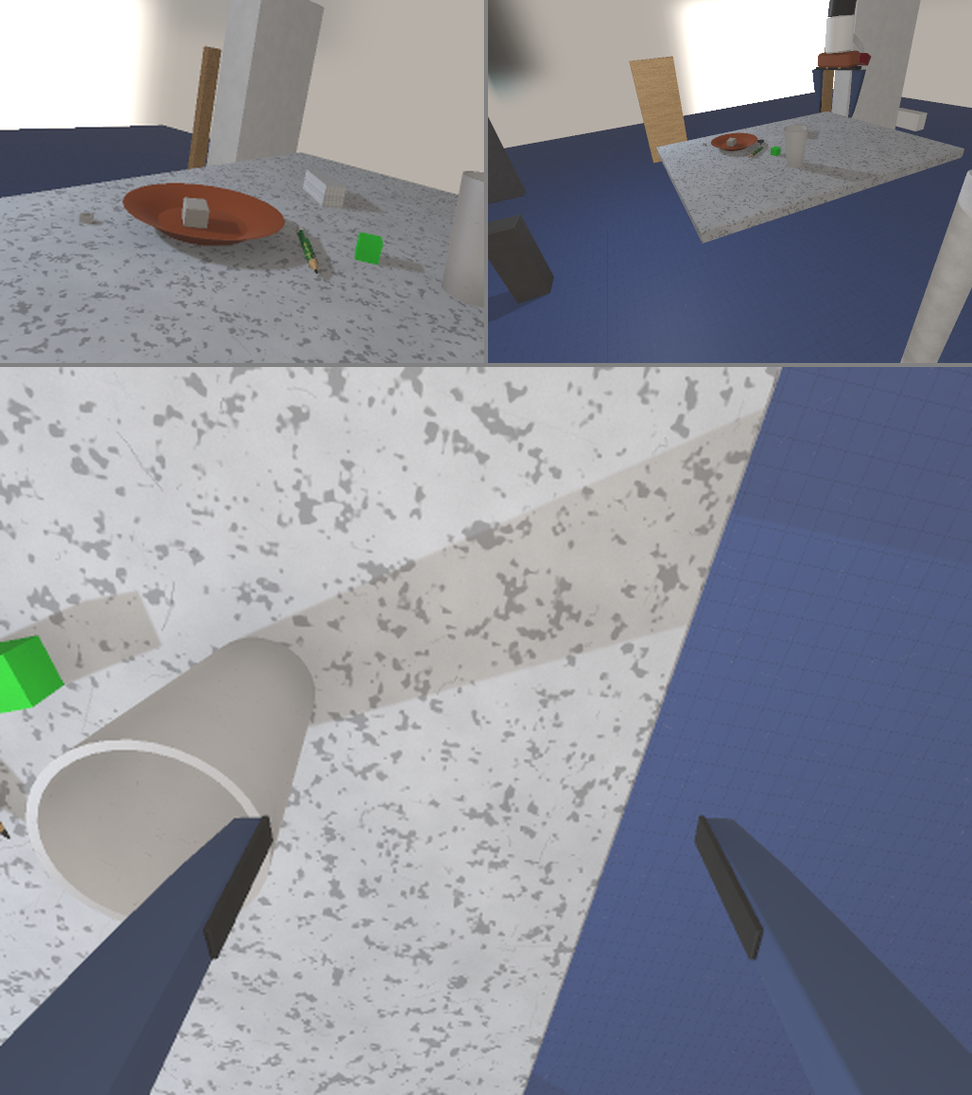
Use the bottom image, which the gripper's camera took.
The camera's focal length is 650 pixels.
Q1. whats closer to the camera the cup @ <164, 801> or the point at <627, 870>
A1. the cup @ <164, 801>

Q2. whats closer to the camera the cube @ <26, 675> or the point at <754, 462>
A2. the cube @ <26, 675>

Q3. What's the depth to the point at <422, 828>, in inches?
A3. around 12.6 inches

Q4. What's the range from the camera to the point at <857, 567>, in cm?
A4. around 118.3 centimeters

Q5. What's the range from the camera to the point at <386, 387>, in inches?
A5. around 9.1 inches

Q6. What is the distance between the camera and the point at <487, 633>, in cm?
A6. around 27.4 centimeters

